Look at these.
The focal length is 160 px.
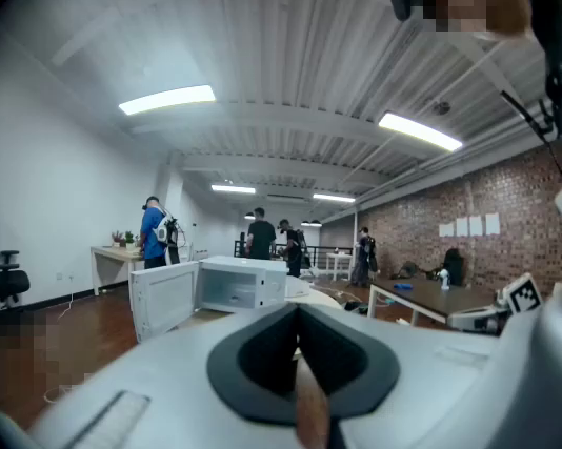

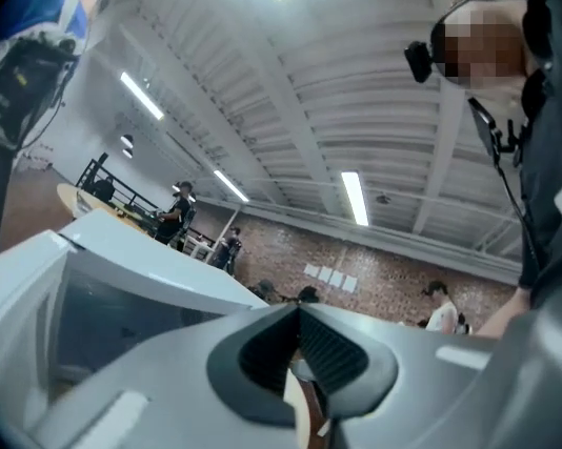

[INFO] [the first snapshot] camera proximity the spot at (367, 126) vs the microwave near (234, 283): microwave near (234, 283)
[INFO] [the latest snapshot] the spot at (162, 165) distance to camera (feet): 12.9
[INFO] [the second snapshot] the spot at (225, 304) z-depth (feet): 0.9
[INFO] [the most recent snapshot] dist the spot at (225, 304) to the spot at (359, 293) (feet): 9.6
